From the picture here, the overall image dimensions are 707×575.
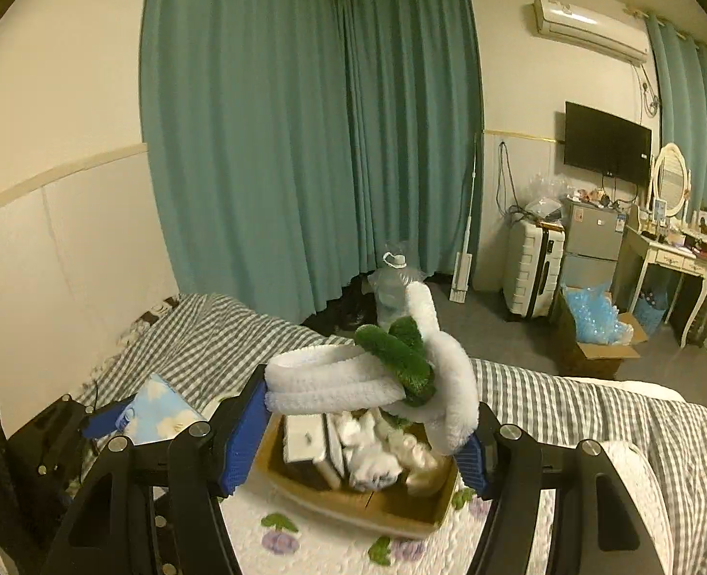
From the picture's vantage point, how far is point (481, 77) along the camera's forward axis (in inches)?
52.86

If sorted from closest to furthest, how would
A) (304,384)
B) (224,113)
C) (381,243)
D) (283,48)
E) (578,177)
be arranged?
(304,384), (224,113), (283,48), (578,177), (381,243)

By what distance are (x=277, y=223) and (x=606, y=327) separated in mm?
1697

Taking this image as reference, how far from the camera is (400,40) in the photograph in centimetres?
137.3

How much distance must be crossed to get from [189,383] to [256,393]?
20.29 inches

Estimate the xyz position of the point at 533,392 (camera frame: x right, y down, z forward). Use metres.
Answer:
(0.316, 0.182, 0.436)

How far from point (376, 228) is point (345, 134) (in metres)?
0.710

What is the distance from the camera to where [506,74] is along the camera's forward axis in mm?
1266

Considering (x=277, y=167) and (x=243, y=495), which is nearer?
(x=243, y=495)

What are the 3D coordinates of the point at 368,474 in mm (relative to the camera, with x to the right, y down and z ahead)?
(18, 232, 323)

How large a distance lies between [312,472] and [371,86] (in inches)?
78.47

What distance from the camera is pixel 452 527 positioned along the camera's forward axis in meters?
0.284

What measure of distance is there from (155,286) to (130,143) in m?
0.386

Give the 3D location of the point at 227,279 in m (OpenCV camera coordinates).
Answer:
(-0.464, -0.033, 1.037)

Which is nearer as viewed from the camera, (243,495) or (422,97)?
(243,495)

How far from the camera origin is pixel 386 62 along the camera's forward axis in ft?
4.885

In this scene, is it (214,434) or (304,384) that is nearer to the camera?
(214,434)

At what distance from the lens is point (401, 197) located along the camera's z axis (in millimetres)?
1985

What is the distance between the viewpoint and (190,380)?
1.638 ft

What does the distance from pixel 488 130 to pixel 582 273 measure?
3.371 ft

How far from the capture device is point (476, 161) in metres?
1.682

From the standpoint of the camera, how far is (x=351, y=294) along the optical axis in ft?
6.723

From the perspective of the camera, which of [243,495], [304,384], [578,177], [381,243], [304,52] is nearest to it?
[304,384]
